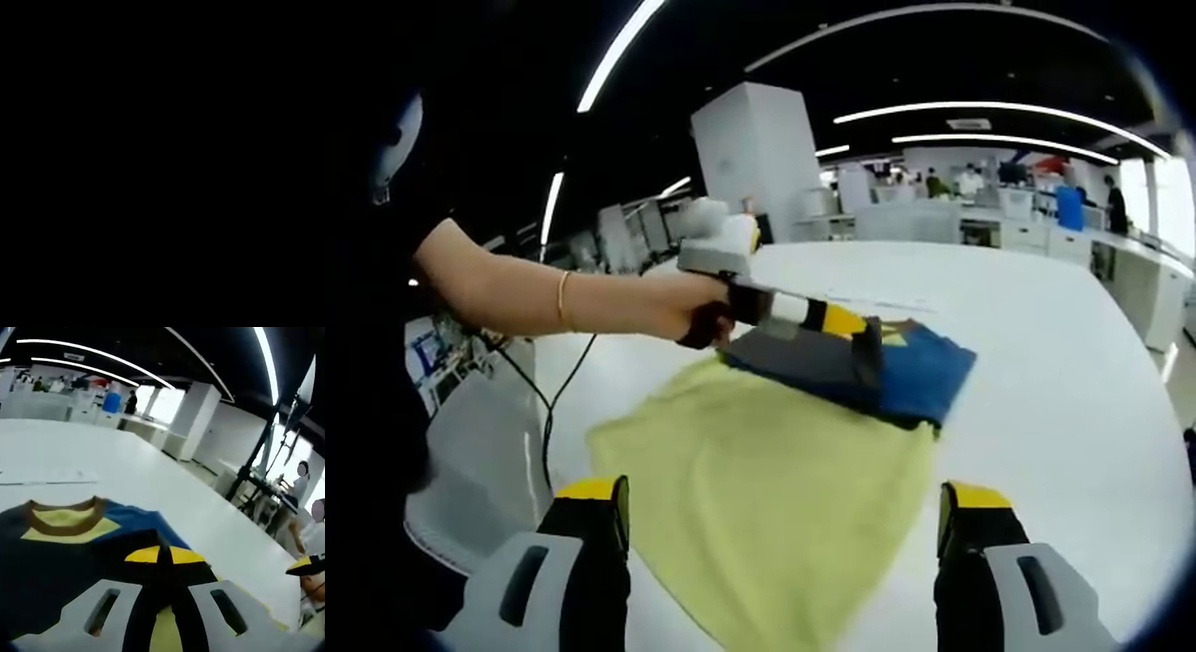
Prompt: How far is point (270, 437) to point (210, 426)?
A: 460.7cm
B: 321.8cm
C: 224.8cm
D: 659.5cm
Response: A

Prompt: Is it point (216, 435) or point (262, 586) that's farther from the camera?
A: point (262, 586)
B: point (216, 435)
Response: B

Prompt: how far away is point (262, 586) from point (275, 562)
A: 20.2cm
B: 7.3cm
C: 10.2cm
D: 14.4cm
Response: D

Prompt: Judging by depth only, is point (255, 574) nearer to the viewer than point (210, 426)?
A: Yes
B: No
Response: A

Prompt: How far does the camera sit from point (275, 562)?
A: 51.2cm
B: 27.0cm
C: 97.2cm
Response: B

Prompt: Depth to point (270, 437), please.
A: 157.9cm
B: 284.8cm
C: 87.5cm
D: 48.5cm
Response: D

